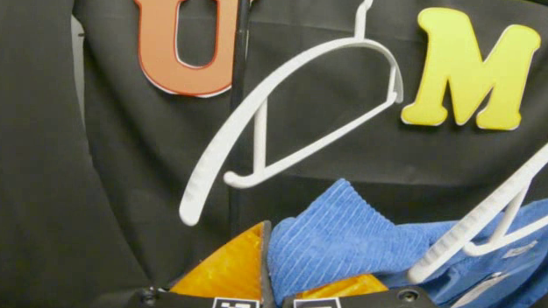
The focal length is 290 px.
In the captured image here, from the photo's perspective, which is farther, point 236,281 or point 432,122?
point 432,122

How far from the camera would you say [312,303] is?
0.07m

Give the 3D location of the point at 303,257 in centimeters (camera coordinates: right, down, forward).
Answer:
(1.1, 4.8, 10.6)

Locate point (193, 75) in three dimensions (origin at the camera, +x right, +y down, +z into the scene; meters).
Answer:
(-0.184, -0.195, 0.588)

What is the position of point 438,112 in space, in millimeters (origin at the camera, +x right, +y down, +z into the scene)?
(357, -87, 527)

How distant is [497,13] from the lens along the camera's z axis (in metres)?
0.39

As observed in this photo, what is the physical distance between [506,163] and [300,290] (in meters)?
0.72

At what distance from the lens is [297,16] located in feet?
1.66

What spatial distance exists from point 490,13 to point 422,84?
0.26m

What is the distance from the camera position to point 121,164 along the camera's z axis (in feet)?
2.42

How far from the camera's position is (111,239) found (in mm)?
783

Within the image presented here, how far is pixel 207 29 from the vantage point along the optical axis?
0.54m

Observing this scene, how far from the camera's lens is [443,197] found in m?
0.61

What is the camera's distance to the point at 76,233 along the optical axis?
0.67 metres

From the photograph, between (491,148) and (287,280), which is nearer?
(287,280)

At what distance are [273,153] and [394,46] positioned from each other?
38.2 centimetres

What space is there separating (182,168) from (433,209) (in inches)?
26.21

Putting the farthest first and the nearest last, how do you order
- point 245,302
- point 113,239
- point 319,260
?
point 113,239, point 319,260, point 245,302

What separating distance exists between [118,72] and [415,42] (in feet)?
2.27

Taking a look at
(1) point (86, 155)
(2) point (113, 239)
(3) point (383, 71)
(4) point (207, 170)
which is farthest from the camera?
(2) point (113, 239)

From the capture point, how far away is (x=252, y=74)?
0.58 metres

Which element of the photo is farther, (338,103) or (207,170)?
(338,103)

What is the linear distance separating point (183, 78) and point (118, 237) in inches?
25.55
